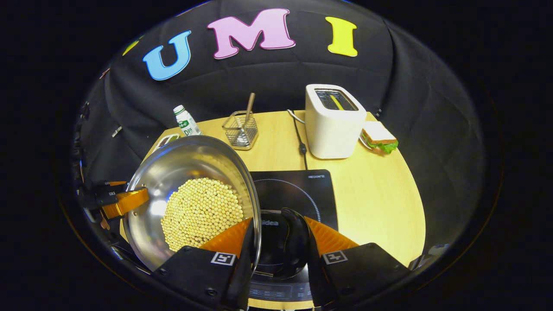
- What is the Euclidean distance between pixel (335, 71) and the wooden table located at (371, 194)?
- 64.1 centimetres
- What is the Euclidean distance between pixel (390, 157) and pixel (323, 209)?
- 31.2 centimetres
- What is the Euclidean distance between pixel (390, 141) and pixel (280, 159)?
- 34.9 centimetres
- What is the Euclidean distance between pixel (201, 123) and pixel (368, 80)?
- 94.5 centimetres
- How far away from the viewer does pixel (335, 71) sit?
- 51.6 centimetres
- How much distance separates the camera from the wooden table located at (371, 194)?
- 27.6 centimetres
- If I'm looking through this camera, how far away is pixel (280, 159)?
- 40.0 centimetres
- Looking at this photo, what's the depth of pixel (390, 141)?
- 32.0 centimetres
